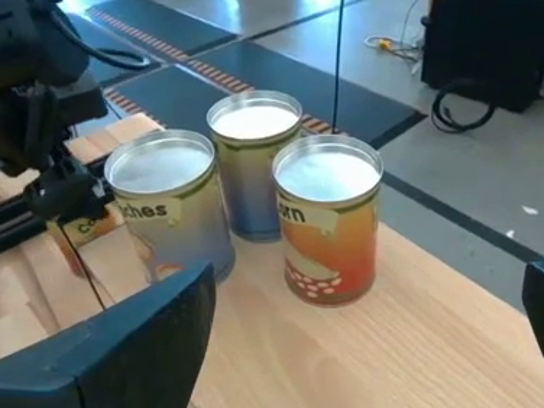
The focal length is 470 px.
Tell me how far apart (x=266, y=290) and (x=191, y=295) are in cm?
25.6

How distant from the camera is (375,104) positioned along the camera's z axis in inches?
94.49

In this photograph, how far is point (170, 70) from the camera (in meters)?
2.905

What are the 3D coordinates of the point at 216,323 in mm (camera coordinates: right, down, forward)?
(-37, 81, 328)

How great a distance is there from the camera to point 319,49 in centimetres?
295.2

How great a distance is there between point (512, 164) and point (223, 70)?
1728 millimetres

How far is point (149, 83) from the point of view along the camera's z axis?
279.3cm

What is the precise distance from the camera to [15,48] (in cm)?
36.5

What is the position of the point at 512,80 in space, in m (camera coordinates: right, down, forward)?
(1.155, -0.596, 2.118)

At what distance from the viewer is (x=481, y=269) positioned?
5.022 ft

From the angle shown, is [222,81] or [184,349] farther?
[222,81]

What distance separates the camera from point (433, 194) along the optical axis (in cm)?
184.0

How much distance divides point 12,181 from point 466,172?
5.552 feet

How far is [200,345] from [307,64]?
2.851m

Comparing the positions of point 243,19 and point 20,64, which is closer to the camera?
point 20,64

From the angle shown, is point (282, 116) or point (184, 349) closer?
point (184, 349)

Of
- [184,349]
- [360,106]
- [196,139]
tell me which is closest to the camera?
[184,349]

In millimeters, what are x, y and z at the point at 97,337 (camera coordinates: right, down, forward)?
(-25, 19, 72)

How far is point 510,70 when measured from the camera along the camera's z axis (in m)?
2.102

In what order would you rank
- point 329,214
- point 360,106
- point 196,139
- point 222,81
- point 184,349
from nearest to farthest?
point 184,349 < point 329,214 < point 196,139 < point 360,106 < point 222,81

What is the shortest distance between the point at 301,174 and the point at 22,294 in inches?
16.81

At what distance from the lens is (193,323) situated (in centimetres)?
9.4

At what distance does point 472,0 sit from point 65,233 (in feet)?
7.085
